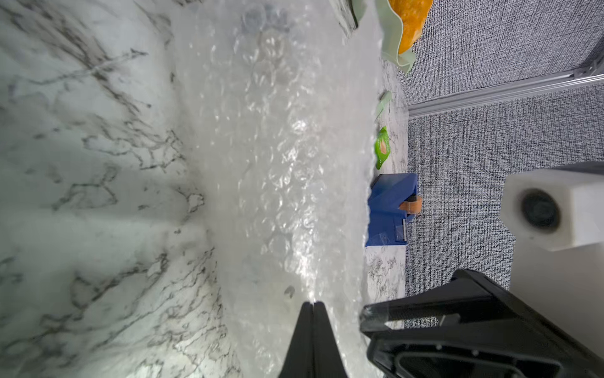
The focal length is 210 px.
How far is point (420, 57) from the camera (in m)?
0.59
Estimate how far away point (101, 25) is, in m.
0.08
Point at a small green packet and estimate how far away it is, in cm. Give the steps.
Location: (382, 143)
Endpoints: (381, 128), (383, 162)
Size in the image = √((383 − 381)² + (162 − 128)²) = 34 px
Physical size ≈ 6.1 cm
Depth = focal length × physical size ÷ size in the image = 210 × 6.1 ÷ 34 = 37.7 cm
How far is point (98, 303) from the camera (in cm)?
7.9
